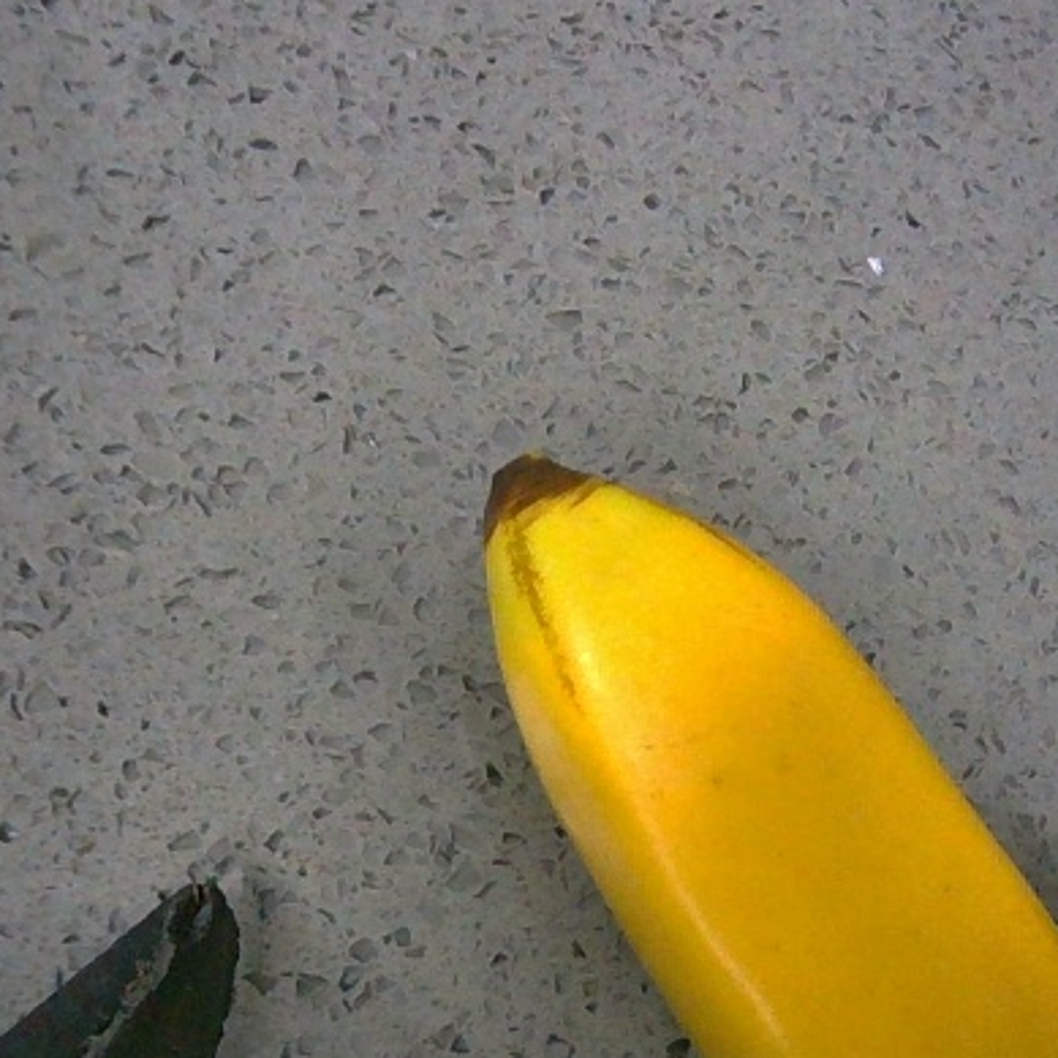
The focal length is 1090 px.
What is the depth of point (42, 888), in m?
0.111
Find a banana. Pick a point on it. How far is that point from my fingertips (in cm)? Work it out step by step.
Where the fingertips would meet: at (635, 903), depth: about 10.0 cm
Banana: at (825, 893), depth: about 9.6 cm
Ahead = object depth - fingertip depth = 9.6 - 10.0 = -0.4 cm
Right of the fingertips: about 1.6 cm
Down from the fingertips: about -0.2 cm
Distance = sqrt(ahead^2 + right^2 + down^2) = sqrt((-0.4)^2 + 1.6^2 + (-0.2)^2) = 1.7 cm
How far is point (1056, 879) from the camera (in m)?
0.140
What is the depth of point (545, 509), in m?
0.108
